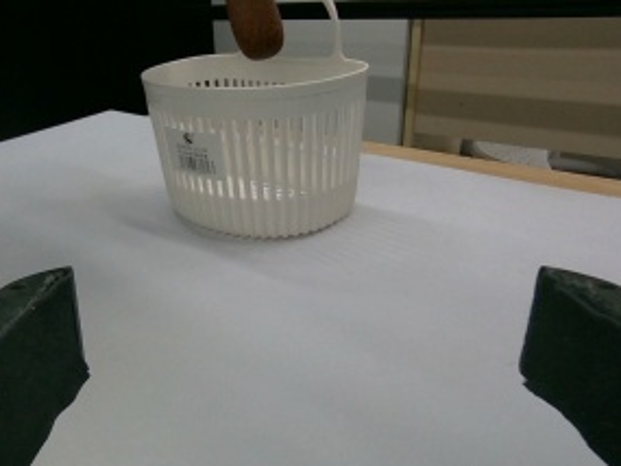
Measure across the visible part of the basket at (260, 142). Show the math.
Actual size ~ 13.9 cm
Edges: (151, 116), (362, 116)
Apparent size = 362 - 151 = 211 px
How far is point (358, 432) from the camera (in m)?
0.18
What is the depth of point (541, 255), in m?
0.28
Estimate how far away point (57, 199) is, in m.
0.41
